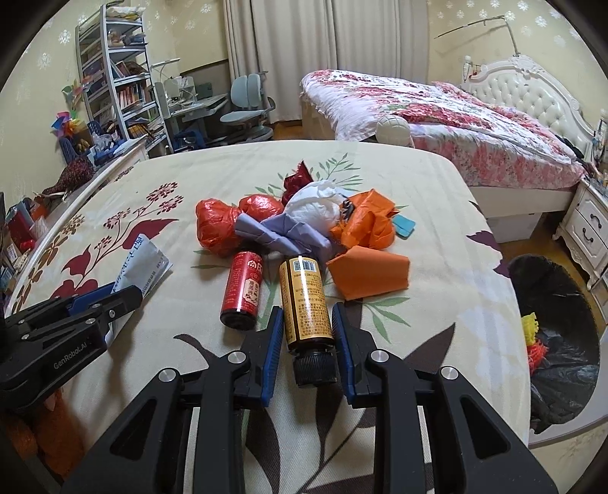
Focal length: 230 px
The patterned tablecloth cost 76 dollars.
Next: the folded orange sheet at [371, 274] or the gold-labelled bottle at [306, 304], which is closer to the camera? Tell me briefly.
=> Looks like the gold-labelled bottle.
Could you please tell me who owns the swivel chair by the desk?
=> I'm sorry, but the photo doesn't show who owns the chair.
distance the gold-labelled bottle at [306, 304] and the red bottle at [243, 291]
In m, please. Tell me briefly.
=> Estimated: 0.049 m.
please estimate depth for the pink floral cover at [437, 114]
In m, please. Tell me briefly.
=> About 0.555 m from the camera.
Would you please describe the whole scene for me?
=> A black gripper is reaching over a table with a leaf-and-flower patterned cloth, where small containers and colourful crumpled pieces are gathered. Behind the table is a bedroom with a bed, a desk and chair, a shelf full of items and pale curtains. A bin with a black liner stands to the right.
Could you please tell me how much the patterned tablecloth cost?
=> The patterned tablecloth cost 76 dollars.
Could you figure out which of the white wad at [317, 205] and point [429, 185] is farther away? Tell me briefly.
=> Point [429, 185].
